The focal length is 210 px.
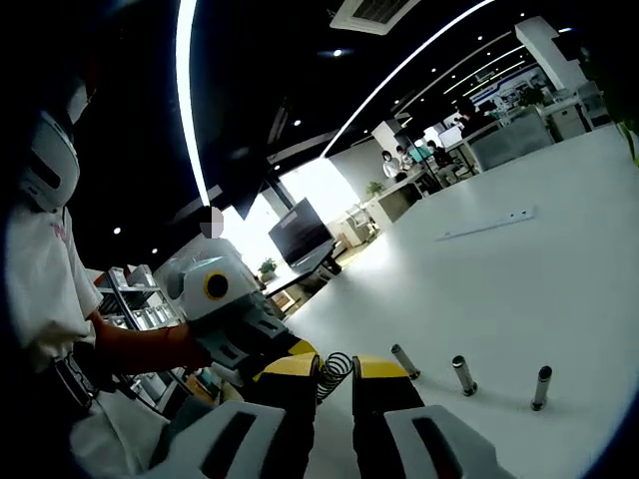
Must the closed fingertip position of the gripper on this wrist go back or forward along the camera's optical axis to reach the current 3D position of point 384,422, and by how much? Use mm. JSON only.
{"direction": "back", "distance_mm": 73}

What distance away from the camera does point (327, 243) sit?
972mm

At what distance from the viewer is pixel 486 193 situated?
538 mm

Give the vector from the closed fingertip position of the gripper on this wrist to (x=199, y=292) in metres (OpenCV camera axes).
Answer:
(-0.123, -0.027, 0.039)

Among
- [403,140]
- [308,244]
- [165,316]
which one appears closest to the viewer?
[308,244]

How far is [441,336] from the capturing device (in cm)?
24.4

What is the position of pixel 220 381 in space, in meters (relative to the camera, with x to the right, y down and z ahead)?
(-1.464, 1.700, 2.166)

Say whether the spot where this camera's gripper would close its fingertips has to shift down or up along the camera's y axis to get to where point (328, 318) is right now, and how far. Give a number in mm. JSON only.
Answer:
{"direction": "down", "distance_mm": 109}

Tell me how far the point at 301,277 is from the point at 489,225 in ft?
2.159

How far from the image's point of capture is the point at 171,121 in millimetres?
1486

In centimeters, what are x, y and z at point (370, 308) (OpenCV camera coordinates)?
(9.0, 12.1, 45.0)

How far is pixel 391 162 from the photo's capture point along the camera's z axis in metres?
4.421

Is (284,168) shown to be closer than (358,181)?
Yes

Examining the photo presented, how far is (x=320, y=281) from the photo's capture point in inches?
96.31

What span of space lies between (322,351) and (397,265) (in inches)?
11.97

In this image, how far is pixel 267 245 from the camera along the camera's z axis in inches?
167.88

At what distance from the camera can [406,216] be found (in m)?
1.016

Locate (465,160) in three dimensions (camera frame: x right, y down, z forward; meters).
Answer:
(2.198, -1.526, 2.663)

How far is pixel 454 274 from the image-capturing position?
1.123 feet

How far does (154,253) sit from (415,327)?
483.0 centimetres

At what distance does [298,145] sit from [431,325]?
457.5 cm

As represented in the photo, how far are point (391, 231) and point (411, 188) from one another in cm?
374.4

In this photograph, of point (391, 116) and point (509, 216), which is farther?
point (391, 116)

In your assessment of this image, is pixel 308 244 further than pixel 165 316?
No

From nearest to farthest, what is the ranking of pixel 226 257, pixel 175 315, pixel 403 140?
1. pixel 226 257
2. pixel 175 315
3. pixel 403 140

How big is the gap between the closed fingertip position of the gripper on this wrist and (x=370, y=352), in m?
0.223

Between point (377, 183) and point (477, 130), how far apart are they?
123.16 inches
